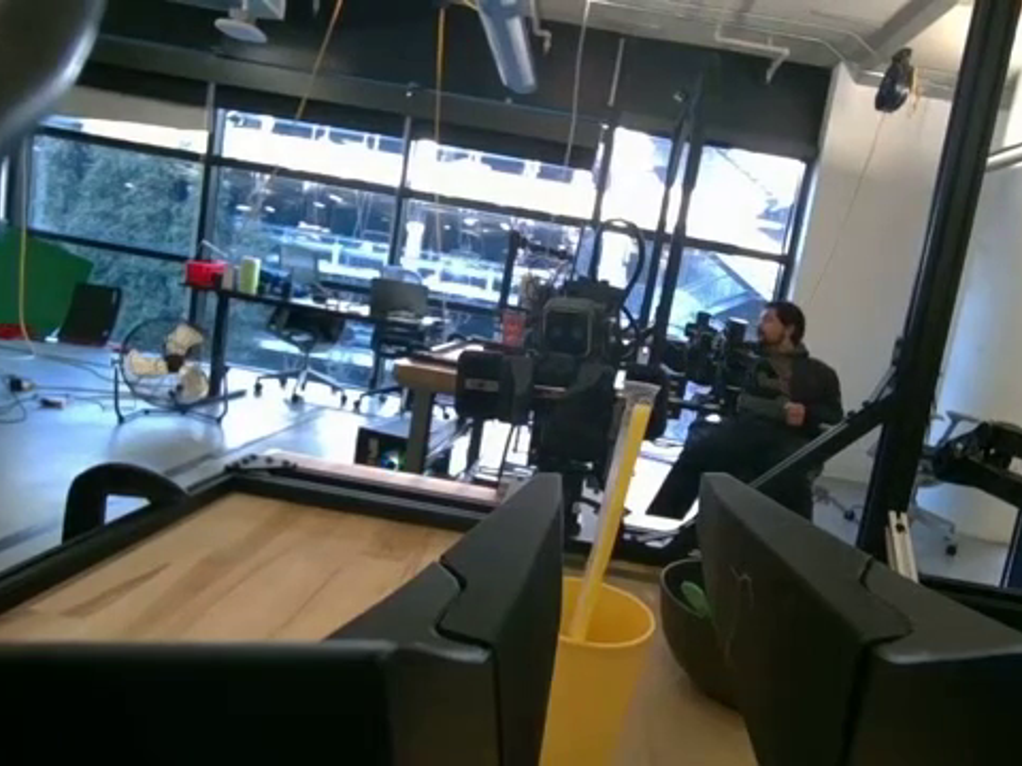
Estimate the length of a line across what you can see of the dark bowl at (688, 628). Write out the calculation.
Real size: about 10.5 cm
Opposite edges: (674, 565), (707, 694)
Size in pixels = sqrt((707 - 674)^2 + (694 - 565)^2) = 133 px
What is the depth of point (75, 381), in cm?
417.3
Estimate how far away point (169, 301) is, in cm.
472.3
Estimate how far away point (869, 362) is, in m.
4.340
